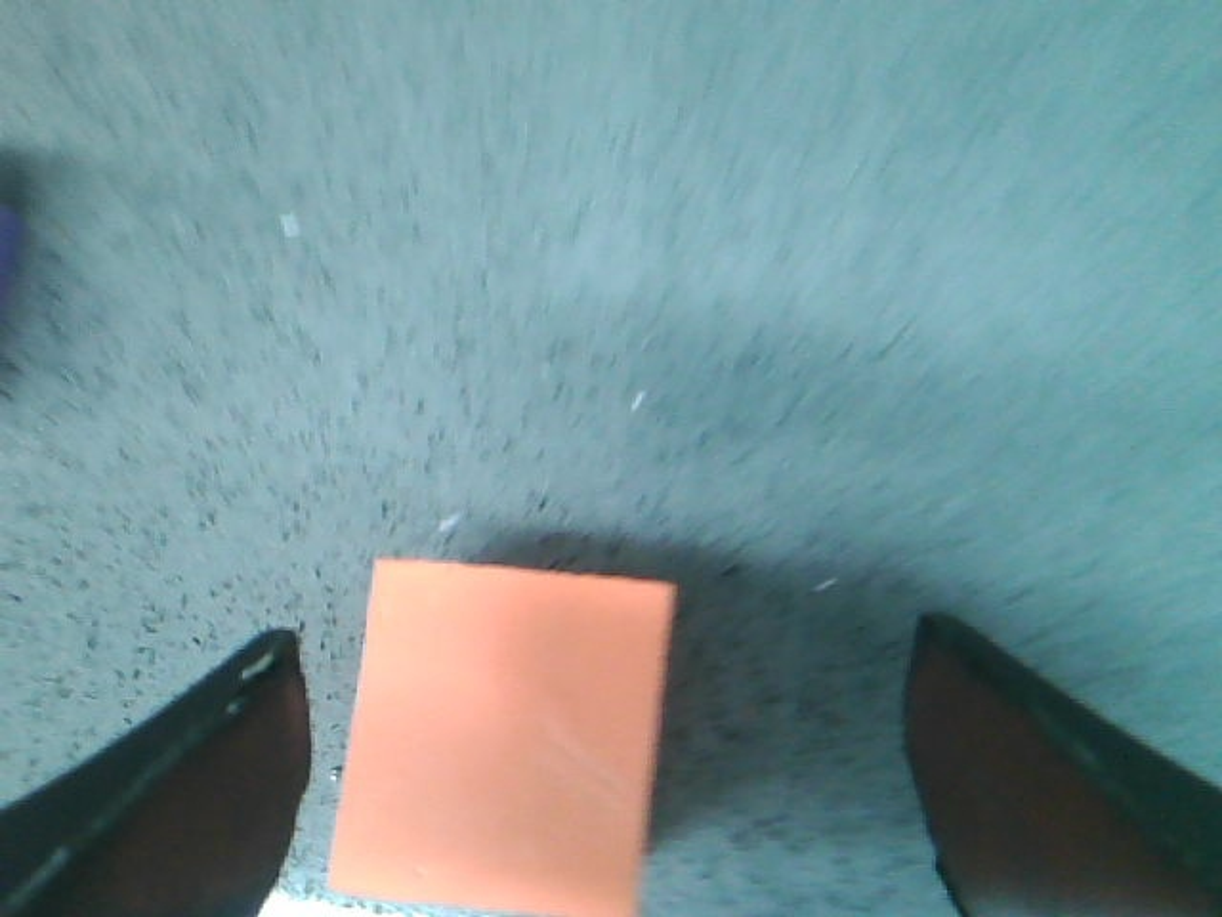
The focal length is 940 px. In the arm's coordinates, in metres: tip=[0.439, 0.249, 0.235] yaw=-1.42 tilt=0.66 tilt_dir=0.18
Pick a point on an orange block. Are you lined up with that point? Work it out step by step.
Orange block: at (506, 734)
Going straight down, the gripper lands at: (636, 705)
Error right in the picture ~ -0.024 m
Error up in the picture ~ -0.004 m
Picture right, in the arm's axes = (cos(yaw), sin(yaw)) = (cos(-1.42), sin(-1.42)) = (0.150, -0.989)
Picture up, in the arm's axes = (-sin(yaw), cos(yaw)) = (0.989, 0.150)
Move = error right * picture right + error up * picture up = -0.024 * (0.150, -0.989) + (-0.004) * (0.989, 0.150) = (-0.008, 0.023) m
New position = tip + move = (0.439, 0.249) + (-0.008, 0.023) = (0.431, 0.272) m
Distance to move = sqrt((-0.008)**2 + 0.023**2) = 0.024 m
Lined up (within 0.02 m)? 0.024 >= 0.02, so no
